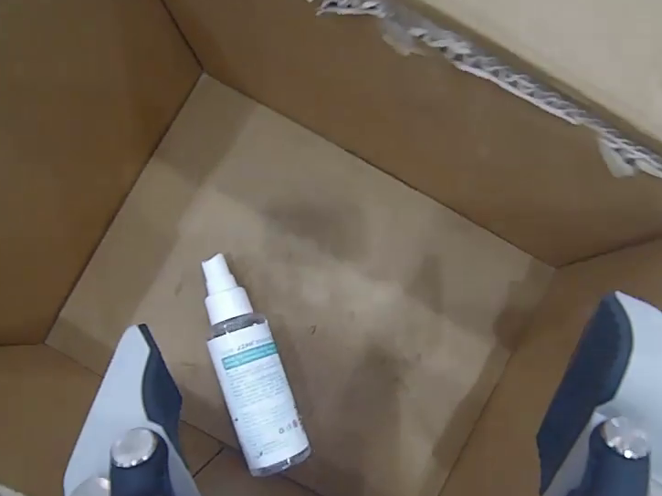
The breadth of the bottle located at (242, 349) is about 37 millimetres.
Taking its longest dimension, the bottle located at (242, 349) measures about 137 millimetres.
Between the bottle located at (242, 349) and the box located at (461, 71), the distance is 192 millimetres.
